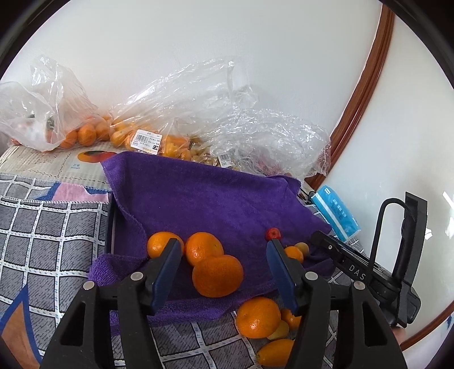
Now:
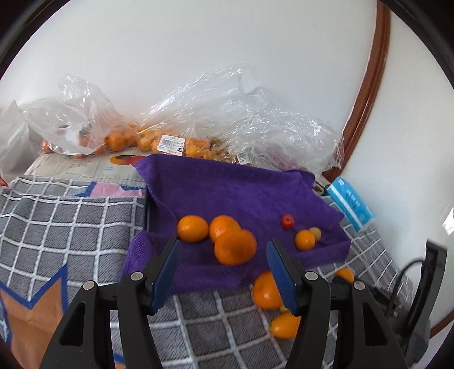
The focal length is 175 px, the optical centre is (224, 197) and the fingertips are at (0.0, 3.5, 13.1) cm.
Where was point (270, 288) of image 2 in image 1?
[257, 317]
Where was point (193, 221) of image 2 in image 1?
[166, 238]
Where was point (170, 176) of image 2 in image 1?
[141, 178]
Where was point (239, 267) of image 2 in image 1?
[220, 299]
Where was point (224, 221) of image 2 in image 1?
[203, 239]
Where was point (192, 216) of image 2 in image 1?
[165, 232]
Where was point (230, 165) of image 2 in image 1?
[211, 168]
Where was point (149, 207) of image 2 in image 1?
[115, 219]
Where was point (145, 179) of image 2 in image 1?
[111, 183]
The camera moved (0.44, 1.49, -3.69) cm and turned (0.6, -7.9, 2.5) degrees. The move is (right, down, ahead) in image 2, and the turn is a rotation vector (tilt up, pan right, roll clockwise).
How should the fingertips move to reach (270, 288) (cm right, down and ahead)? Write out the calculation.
Same point in image 1: (257, 317)
Lens distortion: too large to triangulate
Estimated depth ≈ 14.9 cm
Right of the camera ≈ 4.5 cm
Down from the camera ≈ 8.9 cm
From the fingertips = (right, down, depth) - fingertips = (4.5, 8.9, 14.9) - (0.0, 3.5, 13.1) = (4.5, 5.4, 1.8) cm
Between the fingers? no
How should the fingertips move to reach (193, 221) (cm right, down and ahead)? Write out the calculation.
Same point in image 1: (166, 238)
Lens distortion: too large to triangulate
Estimated depth ≈ 19.0 cm
Right of the camera = (x - centre x) × depth / focal length = (193 - 224) × 19.0 / 175 = -3.4 cm
Down from the camera = (y - centre y) × depth / focal length = (221 - 197) × 19.0 / 175 = 2.6 cm
From the fingertips = (right, down, depth) - fingertips = (-3.4, 2.6, 19.0) - (0.0, 3.5, 13.1) = (-3.4, -0.9, 5.9) cm
Between the fingers? no
